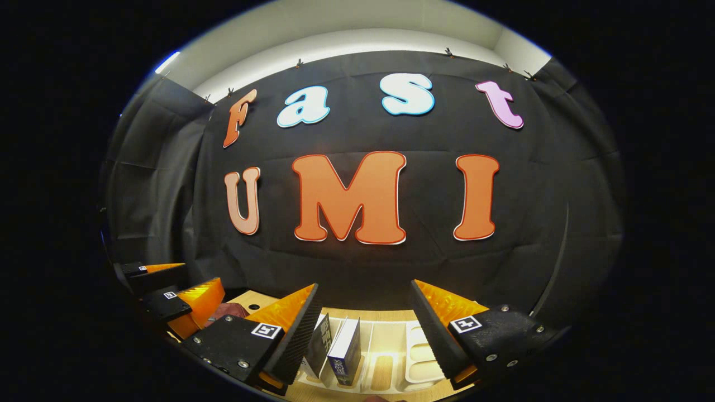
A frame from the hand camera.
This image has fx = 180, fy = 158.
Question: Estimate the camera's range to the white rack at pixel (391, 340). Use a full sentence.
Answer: The white rack at pixel (391, 340) has a depth from the camera of 34.9 centimeters.

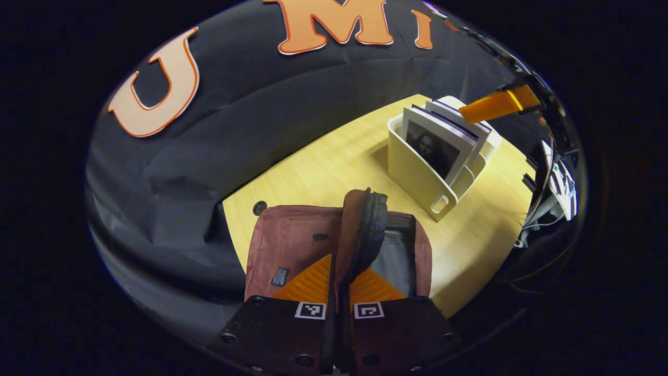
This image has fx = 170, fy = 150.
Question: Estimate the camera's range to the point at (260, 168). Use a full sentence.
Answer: The point at (260, 168) has a depth from the camera of 52.5 centimeters.

